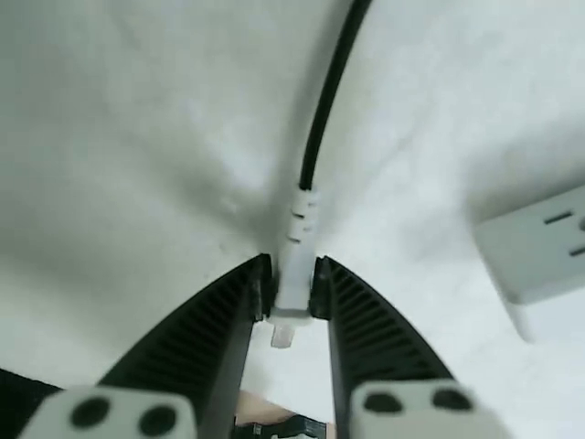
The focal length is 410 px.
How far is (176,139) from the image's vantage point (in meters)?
0.11

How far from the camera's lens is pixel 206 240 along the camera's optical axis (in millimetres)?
129

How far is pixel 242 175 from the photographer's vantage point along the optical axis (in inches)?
4.45

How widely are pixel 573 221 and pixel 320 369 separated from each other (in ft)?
0.35

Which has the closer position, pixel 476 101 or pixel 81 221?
pixel 476 101

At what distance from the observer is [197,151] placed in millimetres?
110

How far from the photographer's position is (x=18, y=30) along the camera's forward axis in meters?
0.09

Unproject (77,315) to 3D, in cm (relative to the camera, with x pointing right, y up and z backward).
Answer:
(-8.0, -3.9, -15.8)

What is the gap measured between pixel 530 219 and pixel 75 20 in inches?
4.62

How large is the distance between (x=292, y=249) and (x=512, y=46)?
7.0 centimetres

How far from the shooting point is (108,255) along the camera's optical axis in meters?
0.14

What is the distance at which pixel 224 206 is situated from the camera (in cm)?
12.0

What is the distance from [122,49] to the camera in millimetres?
95

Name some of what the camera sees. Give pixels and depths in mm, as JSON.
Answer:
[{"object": "white plug", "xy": [298, 225], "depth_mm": 112}, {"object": "outlet socket", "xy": [538, 251], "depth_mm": 98}]

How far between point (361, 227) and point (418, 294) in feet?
0.11

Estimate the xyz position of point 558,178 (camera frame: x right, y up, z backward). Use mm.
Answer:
(69, 9, -106)

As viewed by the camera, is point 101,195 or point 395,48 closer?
point 395,48
